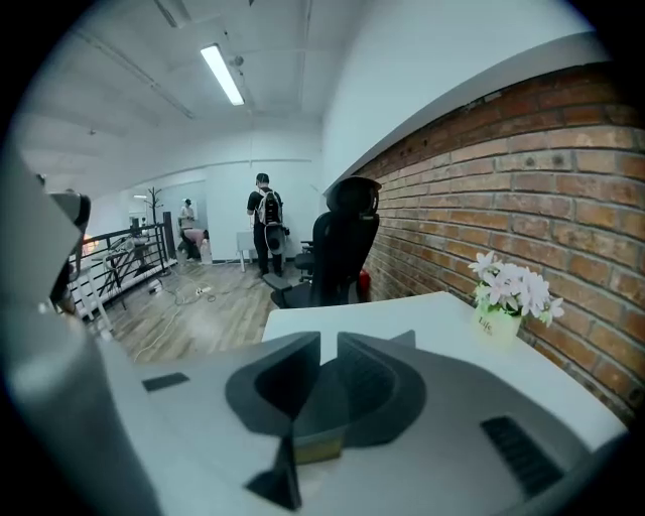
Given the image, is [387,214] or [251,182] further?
[251,182]

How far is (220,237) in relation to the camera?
297.7cm

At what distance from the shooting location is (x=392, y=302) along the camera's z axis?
0.43 m

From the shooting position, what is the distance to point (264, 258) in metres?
2.48

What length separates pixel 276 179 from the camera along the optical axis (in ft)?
9.67

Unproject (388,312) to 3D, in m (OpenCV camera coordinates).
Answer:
(0.166, 0.152, 0.378)

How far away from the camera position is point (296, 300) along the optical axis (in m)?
0.97

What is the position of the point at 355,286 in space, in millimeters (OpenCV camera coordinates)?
(163, 173, 857)

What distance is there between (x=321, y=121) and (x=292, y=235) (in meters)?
2.75

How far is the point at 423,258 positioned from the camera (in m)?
0.66

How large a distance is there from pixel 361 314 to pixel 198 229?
4241mm

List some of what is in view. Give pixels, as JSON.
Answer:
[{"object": "dark cover", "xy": [325, 404]}]

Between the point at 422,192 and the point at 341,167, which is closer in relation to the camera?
the point at 422,192

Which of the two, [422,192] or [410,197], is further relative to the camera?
[410,197]

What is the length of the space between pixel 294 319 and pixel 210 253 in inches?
147.66

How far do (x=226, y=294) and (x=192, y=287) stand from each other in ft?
2.40

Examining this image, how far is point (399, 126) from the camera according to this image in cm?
53.4

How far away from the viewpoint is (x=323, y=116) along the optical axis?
2618mm
